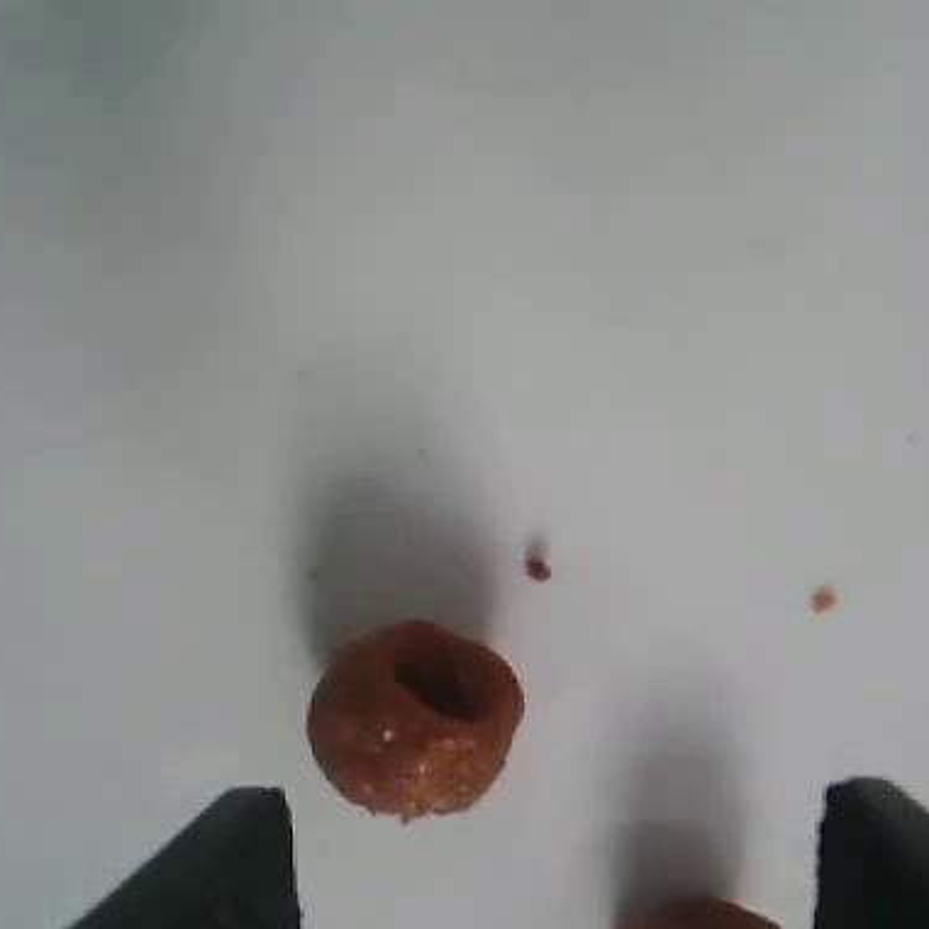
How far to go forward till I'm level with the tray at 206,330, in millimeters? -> about 49 mm
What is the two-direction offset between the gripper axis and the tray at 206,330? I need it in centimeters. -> left: 4.3 cm / up: 4.5 cm
